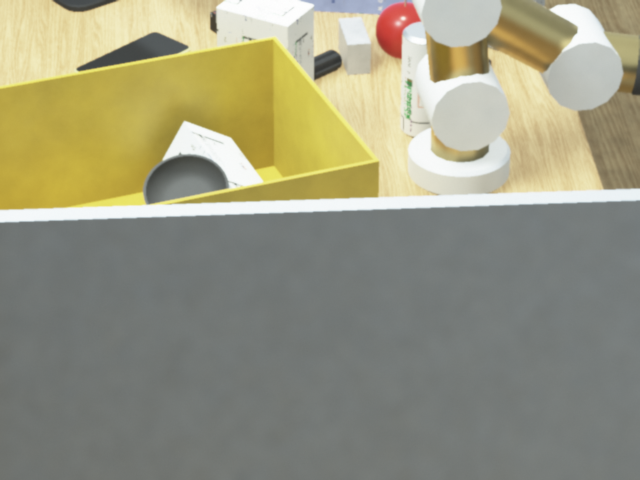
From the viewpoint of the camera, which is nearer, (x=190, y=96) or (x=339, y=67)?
(x=190, y=96)

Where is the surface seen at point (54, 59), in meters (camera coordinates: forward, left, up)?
(3.021, 0.335, 0.228)

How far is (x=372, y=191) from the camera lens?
2.489 metres

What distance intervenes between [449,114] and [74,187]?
0.431m

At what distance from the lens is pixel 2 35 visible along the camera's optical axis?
307.6cm

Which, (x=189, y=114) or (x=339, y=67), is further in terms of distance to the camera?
(x=339, y=67)

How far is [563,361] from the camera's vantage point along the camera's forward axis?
231.6 centimetres

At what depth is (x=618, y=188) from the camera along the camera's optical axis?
15.037 feet

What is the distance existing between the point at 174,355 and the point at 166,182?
35.3 cm

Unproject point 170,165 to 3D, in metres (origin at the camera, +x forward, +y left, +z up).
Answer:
(2.586, 0.162, 0.081)

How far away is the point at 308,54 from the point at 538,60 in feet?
0.874

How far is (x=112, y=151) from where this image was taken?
2698 millimetres

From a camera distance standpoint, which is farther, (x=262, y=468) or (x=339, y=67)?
(x=339, y=67)

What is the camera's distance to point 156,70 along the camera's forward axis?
2.666 meters

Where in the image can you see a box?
[354, 46]

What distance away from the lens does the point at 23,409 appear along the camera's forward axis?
230.1 cm

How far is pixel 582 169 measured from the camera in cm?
279.4

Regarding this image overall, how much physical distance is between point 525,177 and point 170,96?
0.426 m
